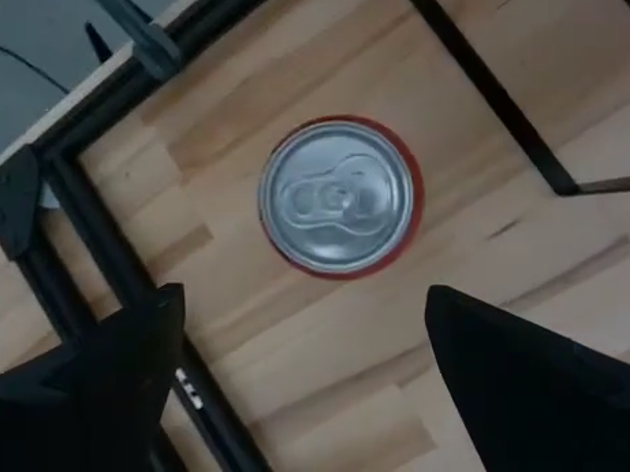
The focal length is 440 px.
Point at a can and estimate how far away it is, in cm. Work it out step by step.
Pixel: (340, 190)
Endpoints: (258, 197), (422, 197)
Apparent size = 422 − 258 = 164 px
True size ≈ 5.7 cm
Depth = focal length × true size ÷ apparent size = 440 × 5.7 ÷ 164 = 15.3 cm
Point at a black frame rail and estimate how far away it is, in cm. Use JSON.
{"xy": [43, 163], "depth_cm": 30.1}
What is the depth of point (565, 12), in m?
0.24
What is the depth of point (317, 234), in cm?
15.7
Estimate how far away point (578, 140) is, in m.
0.24
